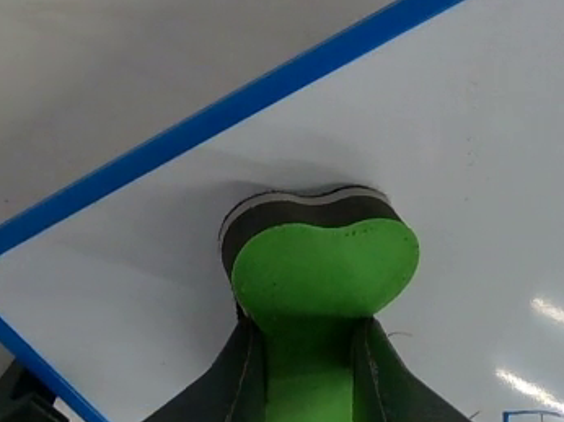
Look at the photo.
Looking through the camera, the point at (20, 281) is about 158 mm away.
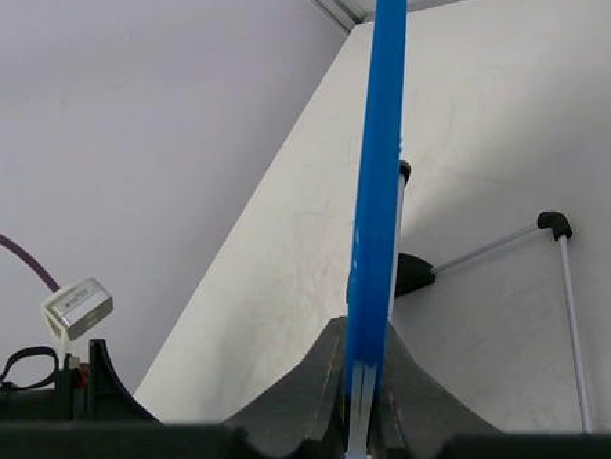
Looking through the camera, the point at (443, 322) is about 356 mm away.
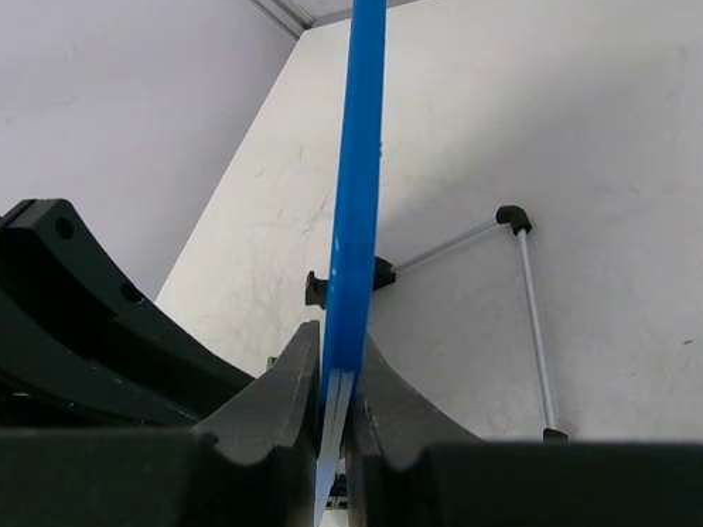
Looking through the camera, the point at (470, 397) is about 305 mm away.
